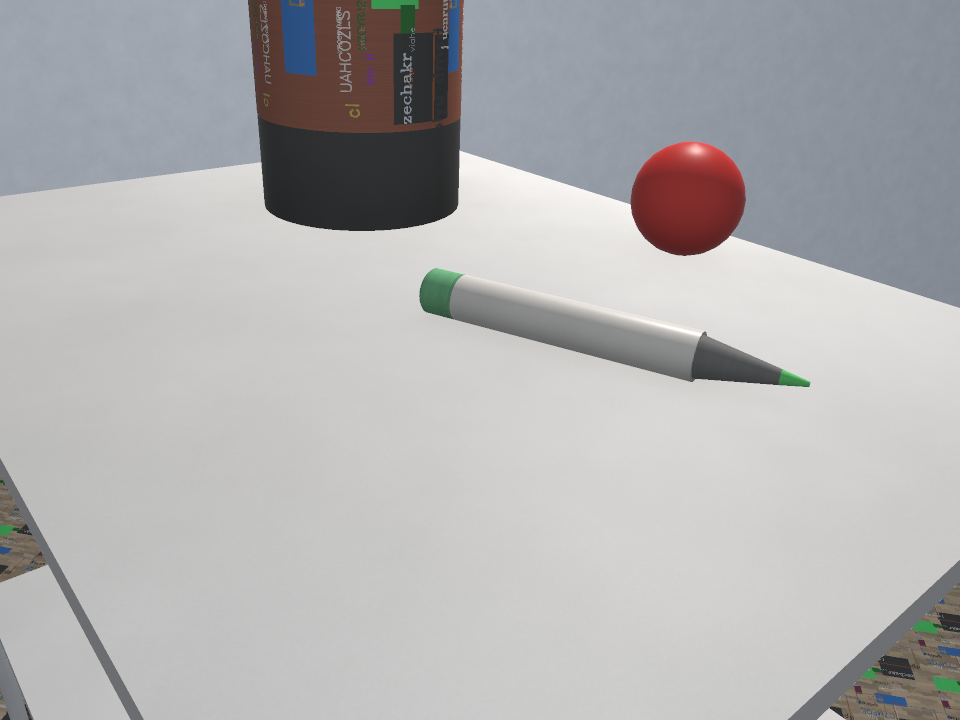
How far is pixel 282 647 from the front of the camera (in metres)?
0.141

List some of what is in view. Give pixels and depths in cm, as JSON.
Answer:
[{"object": "marker", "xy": [595, 330], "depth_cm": 23.6}]

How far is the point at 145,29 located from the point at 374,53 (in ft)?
7.641

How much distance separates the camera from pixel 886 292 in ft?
0.991

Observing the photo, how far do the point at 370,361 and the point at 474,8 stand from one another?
259.0cm

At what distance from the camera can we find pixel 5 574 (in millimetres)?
2211

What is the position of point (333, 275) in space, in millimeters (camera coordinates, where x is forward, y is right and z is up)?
(297, -52, 30)

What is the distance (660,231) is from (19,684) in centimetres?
34.5

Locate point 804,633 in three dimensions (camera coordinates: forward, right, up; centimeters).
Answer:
(14.8, 5.8, -4.9)

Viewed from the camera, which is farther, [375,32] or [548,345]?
[375,32]

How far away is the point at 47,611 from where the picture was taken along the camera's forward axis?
41.7 centimetres

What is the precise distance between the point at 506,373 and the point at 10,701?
396 mm

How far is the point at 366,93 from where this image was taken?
12.55 inches

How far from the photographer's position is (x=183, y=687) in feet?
0.435

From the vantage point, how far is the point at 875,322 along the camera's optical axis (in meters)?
0.277

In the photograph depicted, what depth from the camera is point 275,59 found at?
0.322 meters

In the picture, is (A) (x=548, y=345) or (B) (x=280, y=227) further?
(B) (x=280, y=227)
